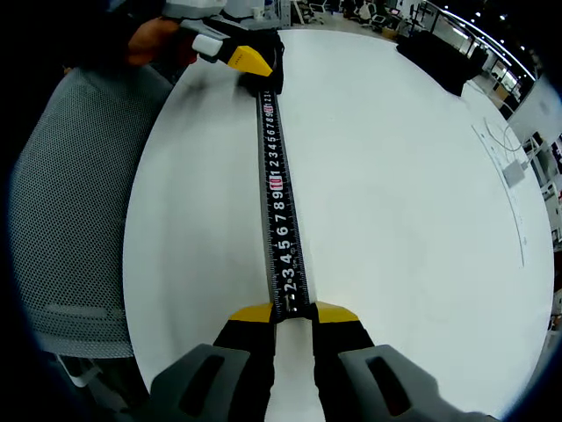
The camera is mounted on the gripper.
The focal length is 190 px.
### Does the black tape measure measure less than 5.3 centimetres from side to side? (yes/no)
Yes.

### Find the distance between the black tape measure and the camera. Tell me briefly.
Approximately 12.1 centimetres.

